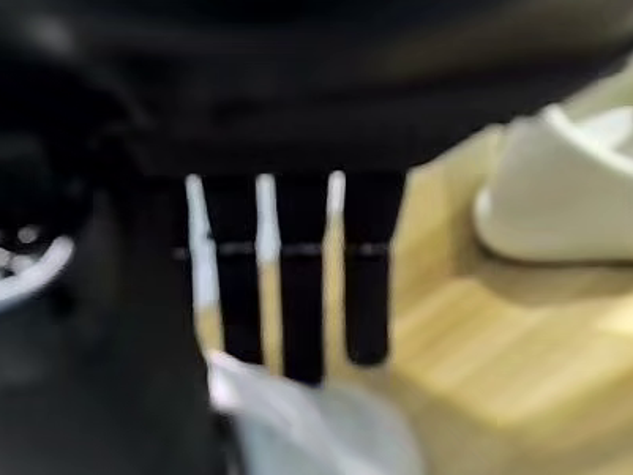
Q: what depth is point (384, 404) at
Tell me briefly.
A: 130 mm from the camera.
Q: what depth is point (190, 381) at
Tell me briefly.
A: 80 mm from the camera.
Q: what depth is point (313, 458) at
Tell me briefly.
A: 103 mm from the camera.
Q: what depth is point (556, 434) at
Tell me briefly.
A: 127 mm from the camera.
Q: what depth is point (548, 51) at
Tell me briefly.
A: 53 mm from the camera.
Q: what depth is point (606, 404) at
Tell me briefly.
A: 126 mm from the camera.
